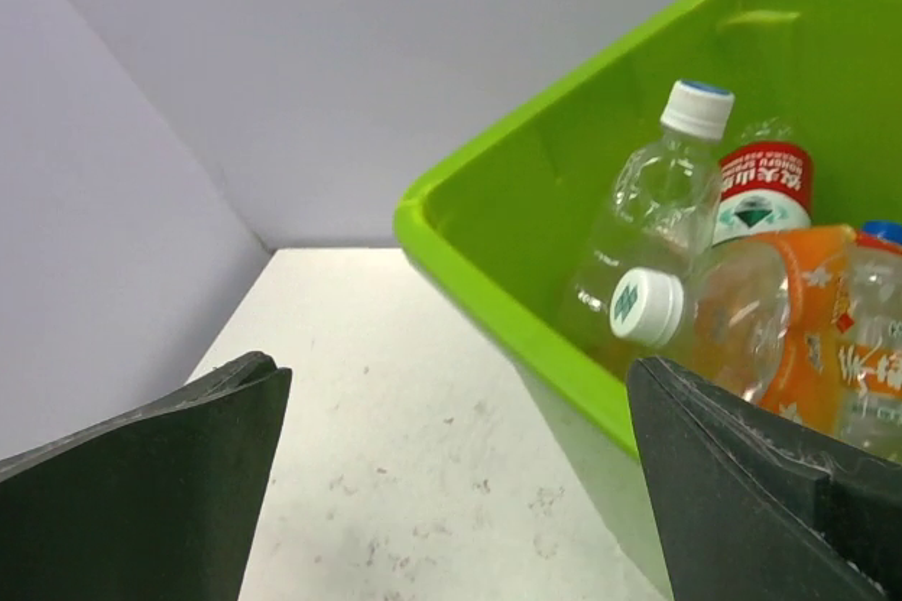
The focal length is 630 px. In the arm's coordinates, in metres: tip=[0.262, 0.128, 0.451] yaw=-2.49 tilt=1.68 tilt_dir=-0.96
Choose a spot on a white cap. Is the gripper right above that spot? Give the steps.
White cap: at (700, 101)
Where the gripper would land: below the image
Error right in the image ~ 0.100 m
Error up in the image ~ 0.182 m
Image right, in the arm's axes = (cos(yaw), sin(yaw)) = (cos(-2.49), sin(-2.49)) = (-0.795, -0.606)
Image up, in the arm's axes = (-sin(yaw), cos(yaw)) = (0.606, -0.795)
Move = error right * image right + error up * image up = 0.100 * (-0.795, -0.606) + 0.182 * (0.606, -0.795) = (0.031, -0.205) m
Target = tip + move = (0.262, 0.128) + (0.031, -0.205) = (0.293, -0.077) m
Length of the move = sqrt(0.031**2 + (-0.205)**2) = 0.207 m
Lined up (within 0.02 m)? 0.207 >= 0.02, so no
